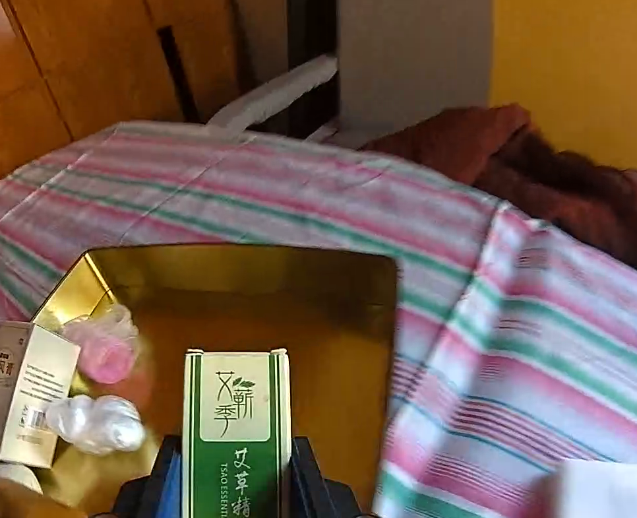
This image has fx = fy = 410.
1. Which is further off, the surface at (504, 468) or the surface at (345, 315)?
the surface at (345, 315)
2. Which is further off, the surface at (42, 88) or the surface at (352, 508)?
the surface at (42, 88)
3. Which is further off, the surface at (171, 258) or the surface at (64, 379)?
the surface at (171, 258)
